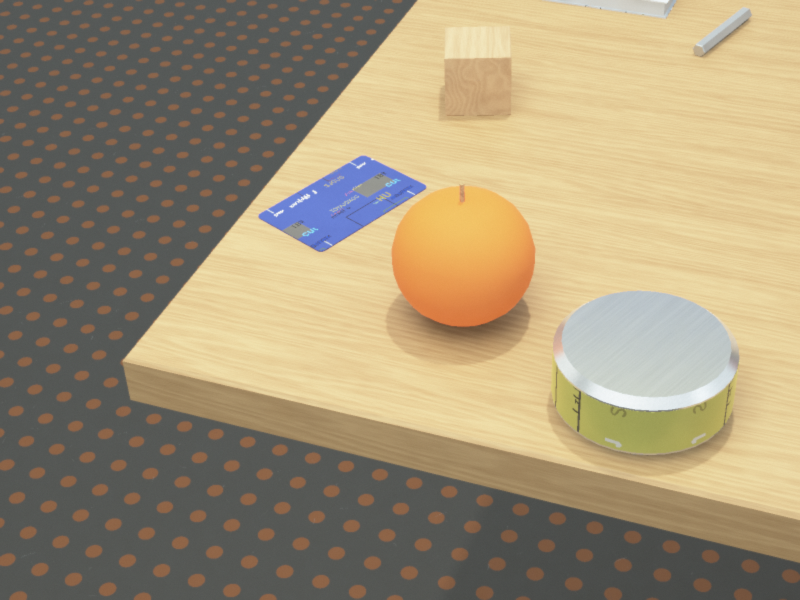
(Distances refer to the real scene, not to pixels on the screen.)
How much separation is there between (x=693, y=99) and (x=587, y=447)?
0.33 m

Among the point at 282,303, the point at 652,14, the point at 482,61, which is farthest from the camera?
the point at 652,14

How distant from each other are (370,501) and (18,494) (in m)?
0.49

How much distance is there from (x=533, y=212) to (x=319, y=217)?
0.396 ft

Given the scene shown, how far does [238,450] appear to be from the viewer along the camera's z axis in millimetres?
2025

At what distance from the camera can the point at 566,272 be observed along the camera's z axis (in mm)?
757

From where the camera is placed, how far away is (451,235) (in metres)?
0.68

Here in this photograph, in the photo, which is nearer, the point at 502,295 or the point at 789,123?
the point at 502,295

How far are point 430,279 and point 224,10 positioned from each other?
100.58 inches

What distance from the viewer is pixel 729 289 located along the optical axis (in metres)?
0.74

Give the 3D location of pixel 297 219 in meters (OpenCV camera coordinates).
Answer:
(-0.058, -0.045, 0.805)

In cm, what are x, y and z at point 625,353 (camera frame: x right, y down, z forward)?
(10.3, 2.4, 64.9)

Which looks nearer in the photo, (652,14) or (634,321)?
(634,321)

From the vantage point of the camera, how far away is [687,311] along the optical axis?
671 mm

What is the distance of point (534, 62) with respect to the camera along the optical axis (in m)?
0.94

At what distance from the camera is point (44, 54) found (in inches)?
118.21

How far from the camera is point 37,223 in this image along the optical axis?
8.205 ft
